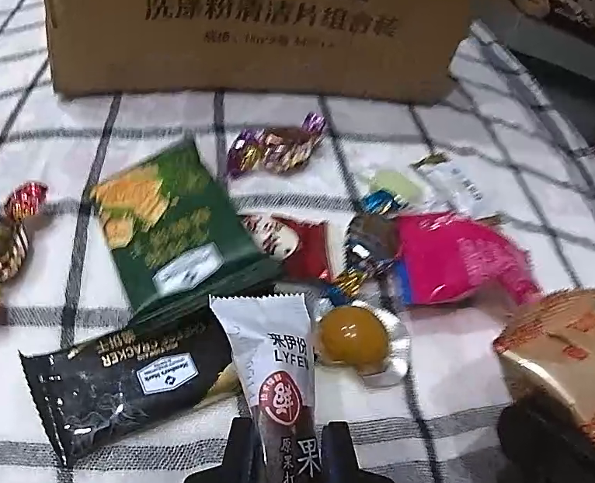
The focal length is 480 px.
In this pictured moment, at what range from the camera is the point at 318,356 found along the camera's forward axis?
16.6cm

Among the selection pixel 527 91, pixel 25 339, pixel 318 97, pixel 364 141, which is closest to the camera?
pixel 25 339

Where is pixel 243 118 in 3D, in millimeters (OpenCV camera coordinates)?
(-29, -67, 253)

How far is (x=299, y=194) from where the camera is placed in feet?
0.726

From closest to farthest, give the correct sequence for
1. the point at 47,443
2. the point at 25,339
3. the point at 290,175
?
the point at 47,443, the point at 25,339, the point at 290,175

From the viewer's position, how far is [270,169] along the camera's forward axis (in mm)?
228

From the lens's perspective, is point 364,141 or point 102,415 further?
point 364,141

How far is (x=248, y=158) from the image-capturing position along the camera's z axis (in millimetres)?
218

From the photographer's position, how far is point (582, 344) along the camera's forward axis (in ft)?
0.375

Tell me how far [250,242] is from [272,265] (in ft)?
0.037

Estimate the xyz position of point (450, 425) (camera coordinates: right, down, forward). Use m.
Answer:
(0.057, 0.066, 0.160)

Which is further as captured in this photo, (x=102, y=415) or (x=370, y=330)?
(x=370, y=330)

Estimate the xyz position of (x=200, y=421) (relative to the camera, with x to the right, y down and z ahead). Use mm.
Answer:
(-32, 57, 144)

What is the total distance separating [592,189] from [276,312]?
0.279 metres

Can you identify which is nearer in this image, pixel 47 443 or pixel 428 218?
pixel 47 443

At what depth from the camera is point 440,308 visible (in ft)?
0.637

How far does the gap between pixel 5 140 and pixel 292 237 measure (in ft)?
0.535

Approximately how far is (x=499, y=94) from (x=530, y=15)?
6.683ft

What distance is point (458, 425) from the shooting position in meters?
0.160

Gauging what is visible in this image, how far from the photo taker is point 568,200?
0.275 m

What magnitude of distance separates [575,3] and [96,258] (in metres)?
2.706

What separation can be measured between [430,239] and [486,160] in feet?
0.389

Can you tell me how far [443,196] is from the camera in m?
0.240
